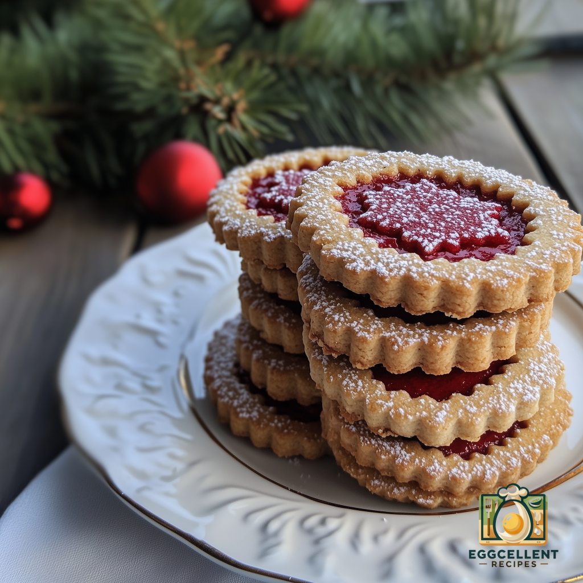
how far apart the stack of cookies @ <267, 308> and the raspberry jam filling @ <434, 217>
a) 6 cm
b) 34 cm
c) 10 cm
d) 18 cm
a
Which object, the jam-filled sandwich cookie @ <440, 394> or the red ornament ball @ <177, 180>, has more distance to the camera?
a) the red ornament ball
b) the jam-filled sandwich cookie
a
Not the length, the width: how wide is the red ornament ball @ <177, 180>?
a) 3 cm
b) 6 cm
a
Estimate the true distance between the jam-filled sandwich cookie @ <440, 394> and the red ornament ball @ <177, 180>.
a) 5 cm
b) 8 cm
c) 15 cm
c
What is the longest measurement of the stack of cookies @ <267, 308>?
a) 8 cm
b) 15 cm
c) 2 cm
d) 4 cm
a
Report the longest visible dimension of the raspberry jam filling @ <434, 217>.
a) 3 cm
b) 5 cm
b
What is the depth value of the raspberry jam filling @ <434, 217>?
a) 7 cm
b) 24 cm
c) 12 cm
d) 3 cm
b
